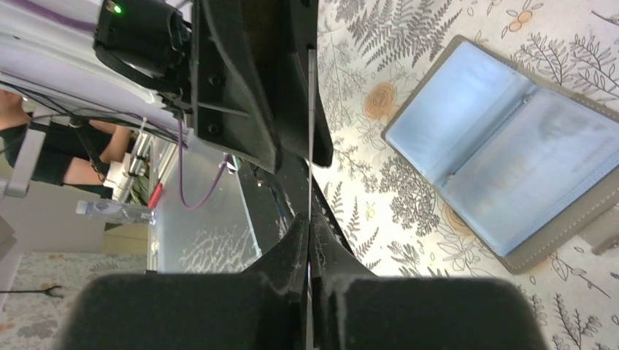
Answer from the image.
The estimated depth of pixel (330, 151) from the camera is 168 mm.
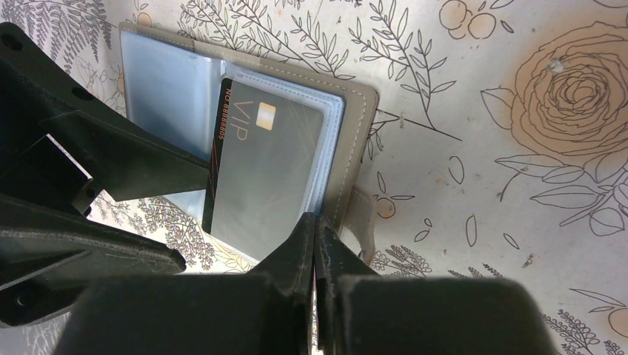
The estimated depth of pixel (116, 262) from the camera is 129 mm.
